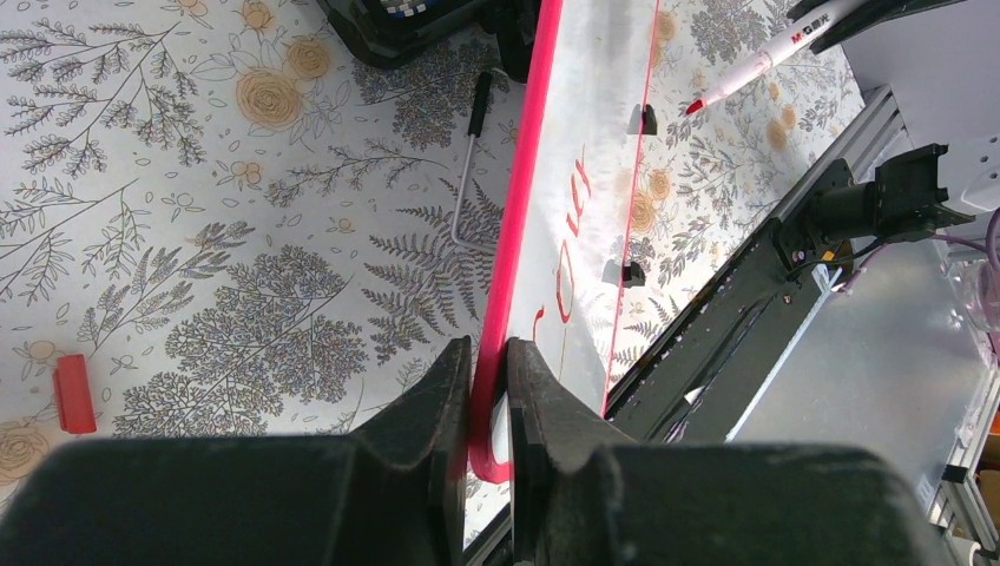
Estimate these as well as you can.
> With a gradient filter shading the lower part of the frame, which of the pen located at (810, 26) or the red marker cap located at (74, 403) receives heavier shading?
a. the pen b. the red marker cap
b. the red marker cap
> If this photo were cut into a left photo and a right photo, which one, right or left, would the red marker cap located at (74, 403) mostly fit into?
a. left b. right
a. left
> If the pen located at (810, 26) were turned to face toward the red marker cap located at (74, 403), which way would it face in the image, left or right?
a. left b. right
a. left
